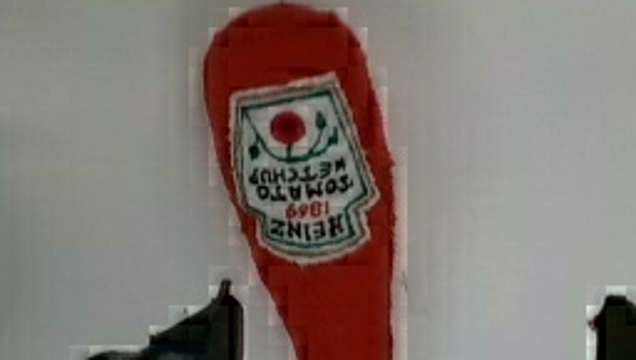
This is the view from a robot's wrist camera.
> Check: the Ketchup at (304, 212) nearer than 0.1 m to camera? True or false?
false
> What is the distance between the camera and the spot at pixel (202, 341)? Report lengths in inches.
5.1 in
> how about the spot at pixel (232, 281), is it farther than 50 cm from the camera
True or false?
false
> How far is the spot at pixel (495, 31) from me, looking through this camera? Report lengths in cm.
35.5 cm
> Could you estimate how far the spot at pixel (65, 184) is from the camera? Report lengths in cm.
34.5 cm
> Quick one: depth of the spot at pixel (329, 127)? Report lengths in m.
0.303 m
